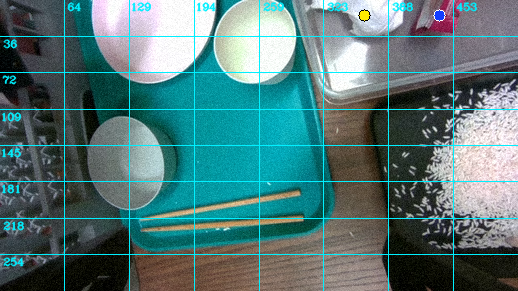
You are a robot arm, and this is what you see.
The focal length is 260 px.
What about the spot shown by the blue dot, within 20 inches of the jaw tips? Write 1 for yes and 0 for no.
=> 1
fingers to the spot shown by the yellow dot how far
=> 9.7 inches
